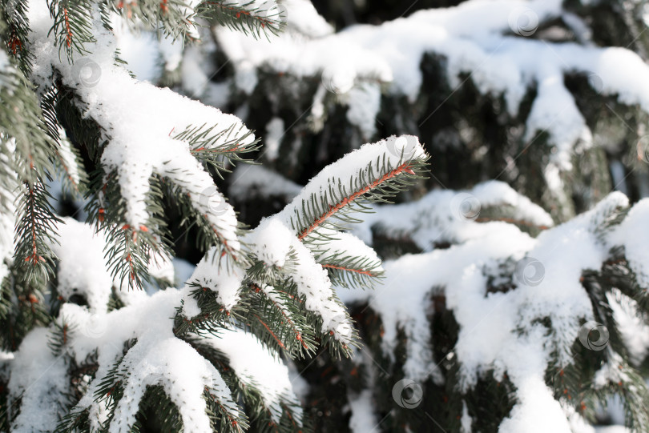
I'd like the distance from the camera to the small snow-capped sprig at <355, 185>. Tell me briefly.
Around 45.4 centimeters.

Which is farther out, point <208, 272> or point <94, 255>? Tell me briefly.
Farther: point <94, 255>

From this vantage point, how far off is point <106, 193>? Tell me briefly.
41.3 centimeters.

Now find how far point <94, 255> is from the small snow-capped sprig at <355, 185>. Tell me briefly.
Just about 32.5 centimeters.

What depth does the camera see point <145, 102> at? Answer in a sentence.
It's 43.9 centimeters away.

